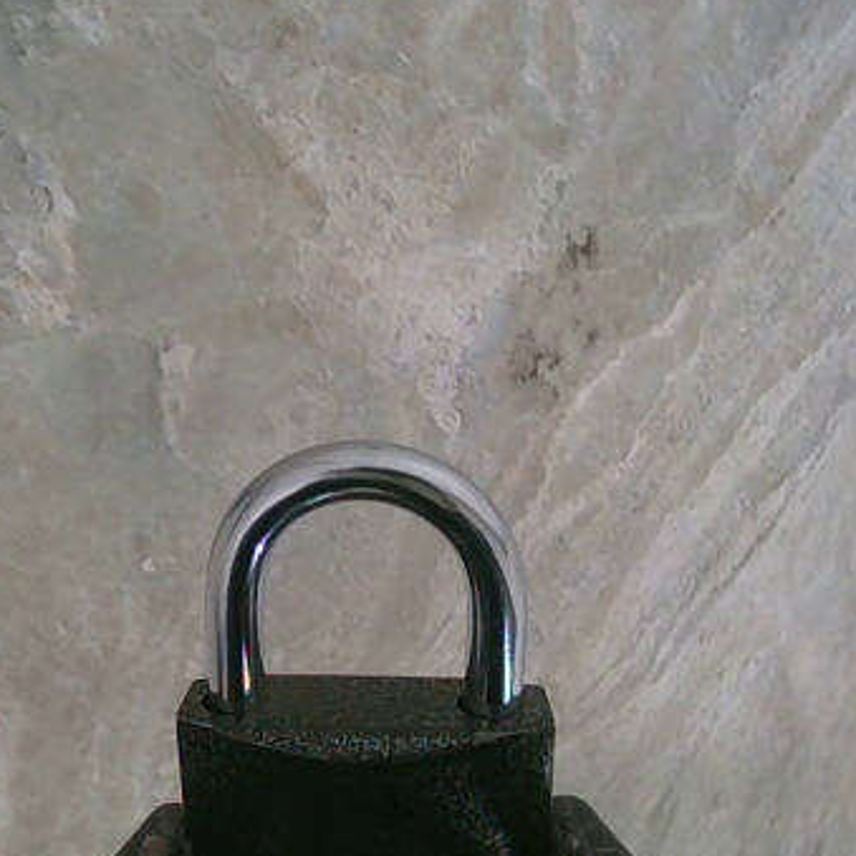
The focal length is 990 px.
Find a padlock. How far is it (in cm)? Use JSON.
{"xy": [367, 814], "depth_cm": 8.7}
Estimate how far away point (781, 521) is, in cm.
37.7
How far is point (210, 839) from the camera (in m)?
0.089
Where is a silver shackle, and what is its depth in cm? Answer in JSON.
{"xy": [329, 473], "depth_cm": 9.0}
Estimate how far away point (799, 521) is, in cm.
38.6
